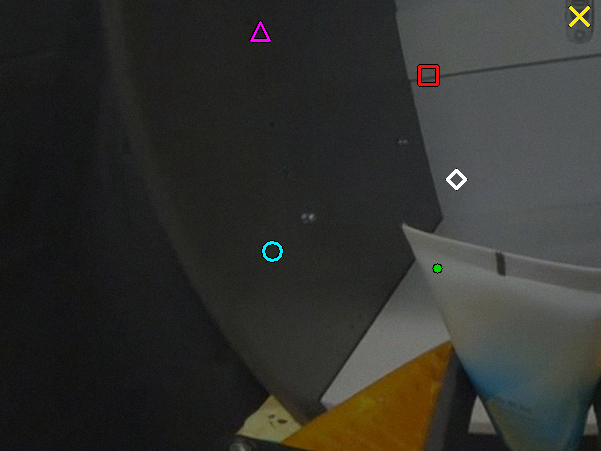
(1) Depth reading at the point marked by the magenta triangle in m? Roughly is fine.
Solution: 0.25m
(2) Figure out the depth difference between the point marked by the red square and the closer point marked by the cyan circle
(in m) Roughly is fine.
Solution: 0.13m
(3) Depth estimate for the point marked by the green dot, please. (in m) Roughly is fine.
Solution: 0.11m
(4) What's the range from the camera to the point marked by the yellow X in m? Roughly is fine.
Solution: 0.30m
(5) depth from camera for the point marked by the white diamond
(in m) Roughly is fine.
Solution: 0.44m
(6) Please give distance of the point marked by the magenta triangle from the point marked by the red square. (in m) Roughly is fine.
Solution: 0.20m
